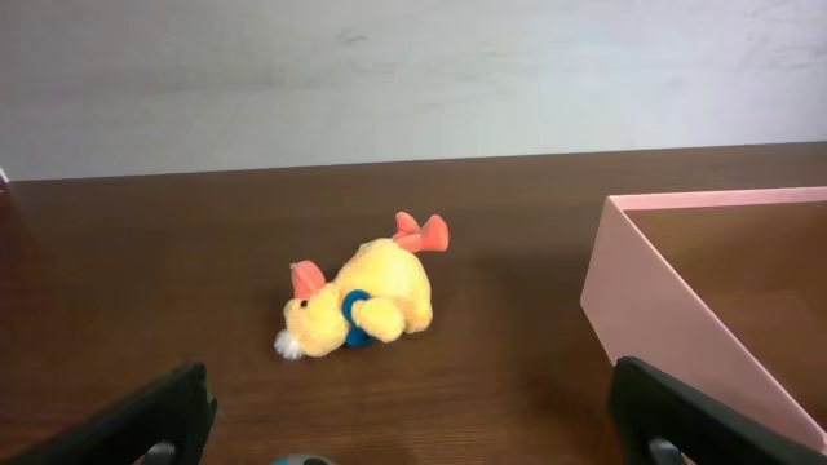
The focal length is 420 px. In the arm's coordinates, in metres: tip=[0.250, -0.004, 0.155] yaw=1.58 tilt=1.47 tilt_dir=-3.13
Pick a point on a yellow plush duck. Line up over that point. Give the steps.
Yellow plush duck: at (357, 309)
Spot straight below the gripper: below the image
Error right in the image ≈ -0.044 m
Error up in the image ≈ 0.159 m
Image right, in the arm's axes = (cos(yaw), sin(yaw)) = (cos(1.58), sin(1.58)) = (-0.009, 1.000)
Image up, in the arm's axes = (-sin(yaw), cos(yaw)) = (-1.000, -0.009)
Move = error right × image right + error up × image up = -0.044 × (-0.009, 1.000) + 0.159 × (-1.000, -0.009) = (-0.159, -0.045) m
Goal = tip + move = (0.250, -0.004) + (-0.159, -0.045) = (0.091, -0.049) m
Distance to move = √((-0.159)² + (-0.045)²) = 0.165 m
Lined up before the move (within 0.02 m)? 0.165 ≥ 0.02, so no
